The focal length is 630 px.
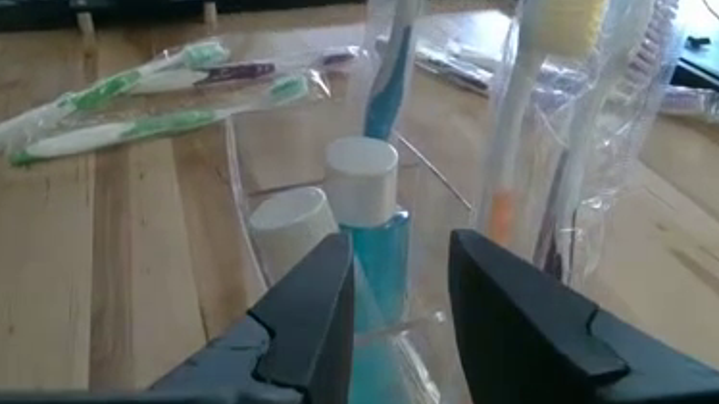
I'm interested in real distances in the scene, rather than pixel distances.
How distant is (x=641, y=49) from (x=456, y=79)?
1.047 feet

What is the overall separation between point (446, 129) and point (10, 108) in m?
0.292

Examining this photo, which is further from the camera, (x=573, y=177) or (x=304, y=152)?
(x=304, y=152)

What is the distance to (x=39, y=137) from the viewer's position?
0.365 m

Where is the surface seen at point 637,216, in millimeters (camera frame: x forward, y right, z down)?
(331, 146, 7)

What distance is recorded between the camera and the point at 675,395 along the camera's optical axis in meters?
0.047

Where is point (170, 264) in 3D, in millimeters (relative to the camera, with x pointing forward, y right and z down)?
(290, -88, 28)

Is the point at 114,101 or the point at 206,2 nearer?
the point at 114,101

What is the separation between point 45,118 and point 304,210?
277 mm

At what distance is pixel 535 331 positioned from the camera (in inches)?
2.77

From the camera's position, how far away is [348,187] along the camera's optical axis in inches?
7.31

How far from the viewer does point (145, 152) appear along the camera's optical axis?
36.9 cm

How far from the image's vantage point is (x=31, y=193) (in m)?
0.331

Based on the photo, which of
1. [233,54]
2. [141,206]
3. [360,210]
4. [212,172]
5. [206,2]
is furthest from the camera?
[206,2]

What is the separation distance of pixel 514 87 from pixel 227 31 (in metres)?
0.428

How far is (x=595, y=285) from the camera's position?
287 millimetres

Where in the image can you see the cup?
[400, 354]

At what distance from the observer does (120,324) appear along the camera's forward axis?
0.259 metres
